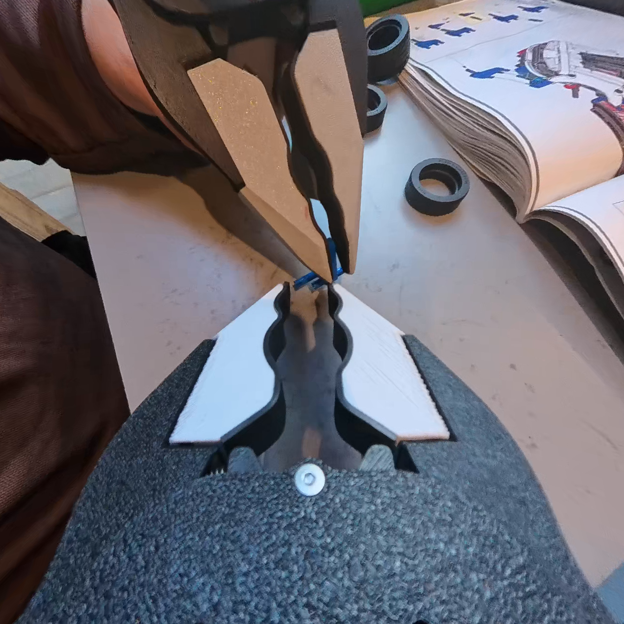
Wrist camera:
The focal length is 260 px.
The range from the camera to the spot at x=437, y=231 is 0.191 m.
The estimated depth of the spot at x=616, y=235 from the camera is 0.152 m.
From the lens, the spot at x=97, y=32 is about 0.127 m away.
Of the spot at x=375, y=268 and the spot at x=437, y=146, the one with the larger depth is the spot at x=437, y=146.
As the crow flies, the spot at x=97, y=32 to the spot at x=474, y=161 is 0.246 m.
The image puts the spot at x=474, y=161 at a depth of 0.206 m.
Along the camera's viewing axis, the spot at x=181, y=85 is 0.093 m out.
